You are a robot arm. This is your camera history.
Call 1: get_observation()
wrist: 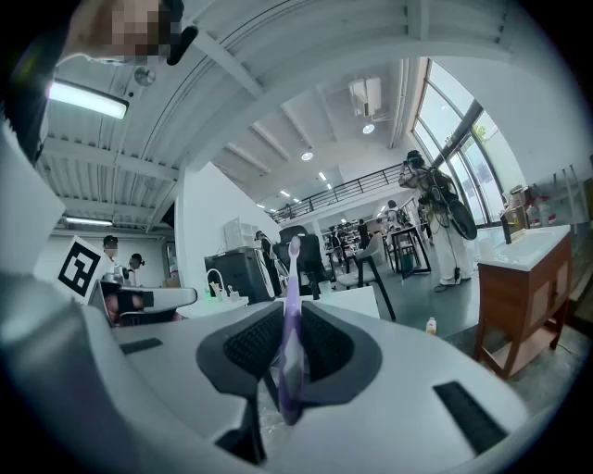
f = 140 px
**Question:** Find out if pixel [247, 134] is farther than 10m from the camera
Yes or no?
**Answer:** No.

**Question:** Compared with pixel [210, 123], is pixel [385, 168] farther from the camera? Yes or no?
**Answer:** Yes.

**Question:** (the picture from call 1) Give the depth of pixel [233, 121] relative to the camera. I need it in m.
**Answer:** 1.20

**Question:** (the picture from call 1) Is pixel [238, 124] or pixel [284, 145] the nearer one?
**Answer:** pixel [238, 124]

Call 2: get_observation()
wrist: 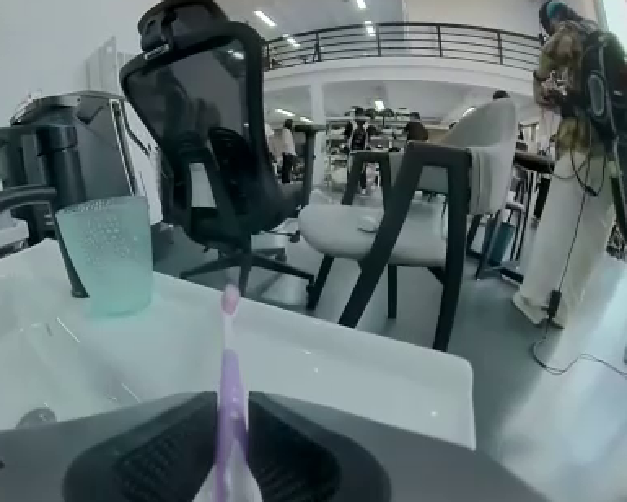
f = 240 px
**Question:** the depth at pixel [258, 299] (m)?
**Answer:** 1.06

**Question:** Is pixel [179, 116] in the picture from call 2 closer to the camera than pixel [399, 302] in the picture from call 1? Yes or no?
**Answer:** Yes.

